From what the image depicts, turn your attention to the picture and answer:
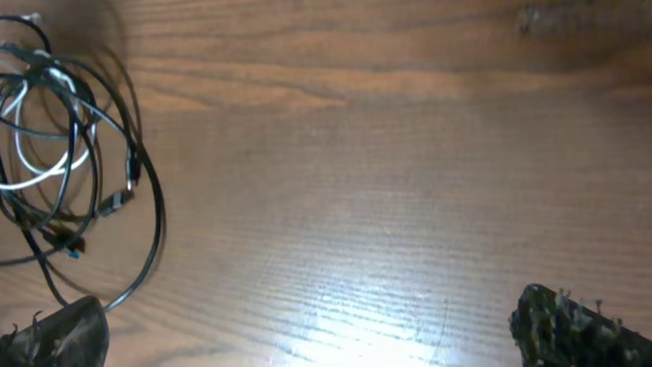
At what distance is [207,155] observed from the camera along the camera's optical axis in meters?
0.305

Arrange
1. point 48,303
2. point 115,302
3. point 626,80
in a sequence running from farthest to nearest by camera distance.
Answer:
1. point 48,303
2. point 115,302
3. point 626,80

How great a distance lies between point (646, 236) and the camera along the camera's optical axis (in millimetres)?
214

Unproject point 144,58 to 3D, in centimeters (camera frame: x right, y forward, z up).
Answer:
(-14.9, 32.6, 10.3)

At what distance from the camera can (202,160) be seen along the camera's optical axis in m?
0.306

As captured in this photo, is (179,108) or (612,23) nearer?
(612,23)

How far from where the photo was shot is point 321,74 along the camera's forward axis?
273 mm

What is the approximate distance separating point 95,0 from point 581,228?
0.404 meters

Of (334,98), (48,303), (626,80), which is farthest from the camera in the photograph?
(48,303)

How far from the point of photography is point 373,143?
0.859 ft

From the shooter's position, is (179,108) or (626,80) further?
(179,108)

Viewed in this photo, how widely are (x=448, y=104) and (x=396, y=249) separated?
0.306 feet

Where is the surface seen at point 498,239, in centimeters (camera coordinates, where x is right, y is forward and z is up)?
(9.7, 23.7, -3.2)

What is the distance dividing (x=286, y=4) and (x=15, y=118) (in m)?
0.302

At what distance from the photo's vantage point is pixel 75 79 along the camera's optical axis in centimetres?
34.5

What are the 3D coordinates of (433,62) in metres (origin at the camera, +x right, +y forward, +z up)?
(0.064, 0.249, 0.073)

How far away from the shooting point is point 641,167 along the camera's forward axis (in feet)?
0.705

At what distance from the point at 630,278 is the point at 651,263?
1.2 centimetres

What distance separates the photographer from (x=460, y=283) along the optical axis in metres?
0.244

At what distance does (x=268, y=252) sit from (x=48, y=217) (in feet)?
0.750

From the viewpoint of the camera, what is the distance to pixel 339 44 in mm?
269

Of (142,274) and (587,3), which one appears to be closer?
(587,3)

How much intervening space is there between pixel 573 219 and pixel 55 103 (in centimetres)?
41.9
